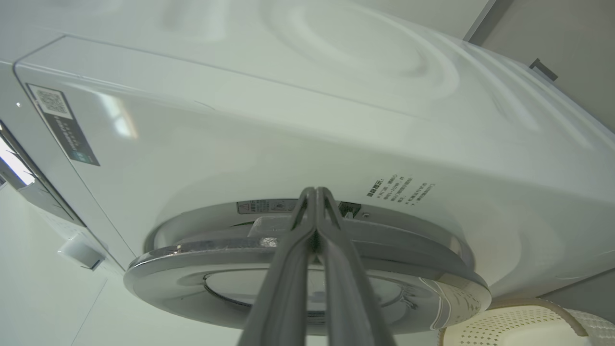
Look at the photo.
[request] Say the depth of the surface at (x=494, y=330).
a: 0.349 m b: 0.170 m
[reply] a: 0.349 m
